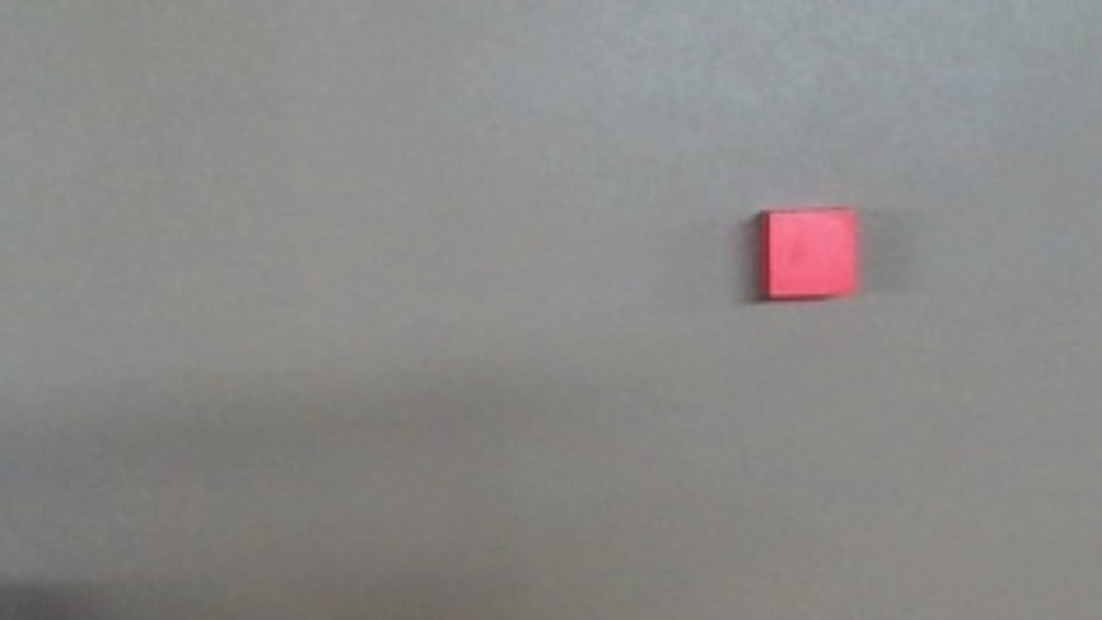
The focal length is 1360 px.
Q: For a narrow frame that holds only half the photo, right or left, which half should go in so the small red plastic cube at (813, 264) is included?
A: right
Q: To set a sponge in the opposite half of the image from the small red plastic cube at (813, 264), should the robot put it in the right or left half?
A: left
